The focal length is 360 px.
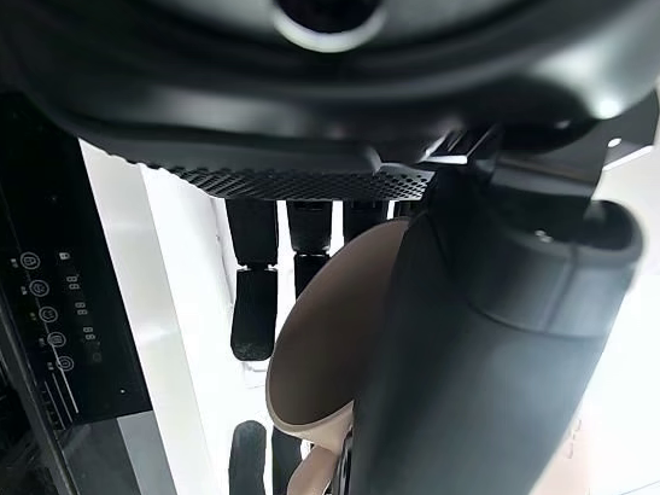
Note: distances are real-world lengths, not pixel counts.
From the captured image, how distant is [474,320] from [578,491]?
8.2cm

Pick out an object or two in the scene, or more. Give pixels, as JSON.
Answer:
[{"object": "mug", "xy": [314, 360]}]

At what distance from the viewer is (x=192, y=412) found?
343 millimetres

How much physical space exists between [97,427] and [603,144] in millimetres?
458

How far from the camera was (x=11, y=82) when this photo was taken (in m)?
0.30

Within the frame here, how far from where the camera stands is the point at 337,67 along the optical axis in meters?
0.05

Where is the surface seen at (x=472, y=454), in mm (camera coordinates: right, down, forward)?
(27, 39, 65)

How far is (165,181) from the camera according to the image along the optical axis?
1.034 feet

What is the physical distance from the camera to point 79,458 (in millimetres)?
367

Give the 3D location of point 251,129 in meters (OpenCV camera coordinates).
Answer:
(-0.012, -0.017, 0.056)

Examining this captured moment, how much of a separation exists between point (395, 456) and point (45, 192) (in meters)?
0.36

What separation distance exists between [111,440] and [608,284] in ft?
1.49

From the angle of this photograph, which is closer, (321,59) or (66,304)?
(321,59)

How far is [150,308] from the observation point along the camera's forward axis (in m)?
0.33

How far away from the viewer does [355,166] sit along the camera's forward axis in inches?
2.48

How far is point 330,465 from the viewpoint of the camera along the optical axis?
0.11 meters

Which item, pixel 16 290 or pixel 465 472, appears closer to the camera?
pixel 465 472

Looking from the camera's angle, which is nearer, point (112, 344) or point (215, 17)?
point (215, 17)
